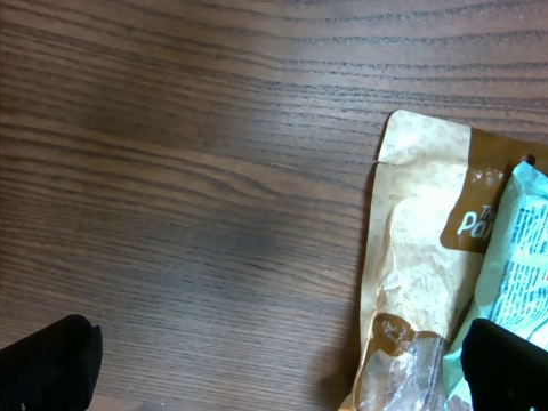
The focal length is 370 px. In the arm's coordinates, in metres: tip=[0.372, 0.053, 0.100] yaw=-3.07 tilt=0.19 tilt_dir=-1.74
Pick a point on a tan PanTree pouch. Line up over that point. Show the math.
Tan PanTree pouch: at (446, 163)
Where the gripper would land: (260, 215)
Gap right in the image ~ 0.094 m
Gap up in the image ~ 0.030 m
Image right, in the arm's axes = (cos(yaw), sin(yaw)) = (cos(-3.07), sin(-3.07)) = (-0.997, -0.072)
Image up, in the arm's axes = (-sin(yaw), cos(yaw)) = (0.072, -0.997)
Move = gap right * image right + gap up * image up = 0.094 * (-0.997, -0.072) + 0.030 * (0.072, -0.997) = (-0.092, -0.037) m
Goal = tip + move = (0.372, 0.053) + (-0.092, -0.037) = (0.280, 0.016) m
Length of the move = sqrt((-0.092)**2 + (-0.037)**2) = 0.099 m
Lined up to begin with (within 0.02 m)? 0.099 >= 0.02, so no
